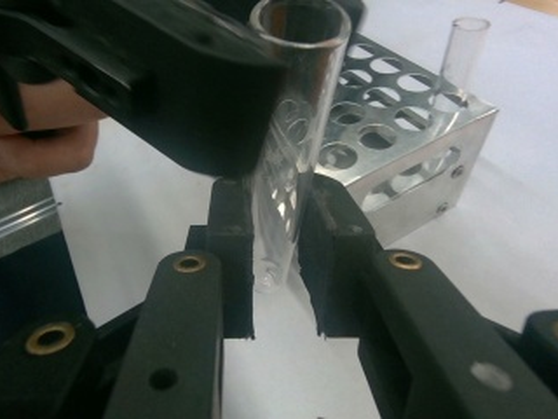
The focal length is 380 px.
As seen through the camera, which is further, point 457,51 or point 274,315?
point 274,315

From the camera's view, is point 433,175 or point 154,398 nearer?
point 154,398

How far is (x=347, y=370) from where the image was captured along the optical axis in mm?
189

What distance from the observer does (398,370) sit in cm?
6.8

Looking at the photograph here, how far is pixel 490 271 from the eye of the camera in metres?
0.220

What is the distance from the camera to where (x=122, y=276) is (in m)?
0.232

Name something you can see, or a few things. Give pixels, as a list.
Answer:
- clear uncapped glass tube (297, 105)

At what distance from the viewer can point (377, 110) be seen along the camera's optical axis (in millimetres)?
200

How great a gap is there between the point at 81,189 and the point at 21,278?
8.3 centimetres

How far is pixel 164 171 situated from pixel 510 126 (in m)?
0.264

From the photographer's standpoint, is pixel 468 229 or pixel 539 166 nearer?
pixel 468 229

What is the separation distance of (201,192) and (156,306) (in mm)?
220

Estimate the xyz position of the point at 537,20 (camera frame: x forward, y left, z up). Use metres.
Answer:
(0.397, -0.255, 0.188)

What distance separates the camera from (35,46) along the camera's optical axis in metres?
0.060

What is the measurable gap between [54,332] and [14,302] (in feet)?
0.867

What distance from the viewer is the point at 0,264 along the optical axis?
0.290 meters

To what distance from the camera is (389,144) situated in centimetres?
18.6

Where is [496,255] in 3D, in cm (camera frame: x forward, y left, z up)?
(22.6, -12.3, -2.6)
